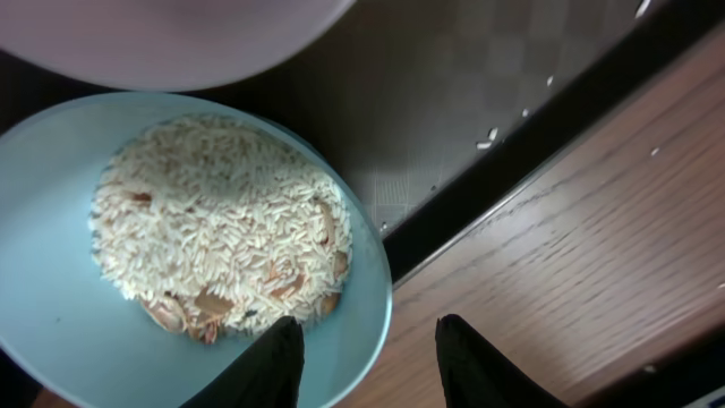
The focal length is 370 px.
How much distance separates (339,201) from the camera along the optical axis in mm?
132

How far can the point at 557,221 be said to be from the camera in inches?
6.01

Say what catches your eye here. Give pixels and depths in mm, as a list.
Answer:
- light blue bowl (68, 329): 128 mm

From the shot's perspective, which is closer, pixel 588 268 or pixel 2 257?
pixel 2 257

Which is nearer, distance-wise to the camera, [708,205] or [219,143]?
[219,143]

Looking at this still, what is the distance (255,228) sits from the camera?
5.17 inches

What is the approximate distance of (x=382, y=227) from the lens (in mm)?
150

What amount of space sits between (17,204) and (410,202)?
12.7 centimetres

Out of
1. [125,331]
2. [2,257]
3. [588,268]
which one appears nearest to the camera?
[2,257]

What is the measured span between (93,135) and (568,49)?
154 millimetres

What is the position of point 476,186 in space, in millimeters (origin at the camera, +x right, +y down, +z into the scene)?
(44, -7, 144)

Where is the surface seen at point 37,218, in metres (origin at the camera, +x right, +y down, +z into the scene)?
(-0.104, 0.004, 0.115)

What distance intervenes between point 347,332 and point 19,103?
0.139m

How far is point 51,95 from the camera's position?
12.5 cm

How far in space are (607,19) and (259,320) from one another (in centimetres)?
16.7

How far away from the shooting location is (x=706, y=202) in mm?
152

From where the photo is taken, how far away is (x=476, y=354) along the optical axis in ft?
0.230

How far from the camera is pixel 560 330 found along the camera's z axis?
177 millimetres
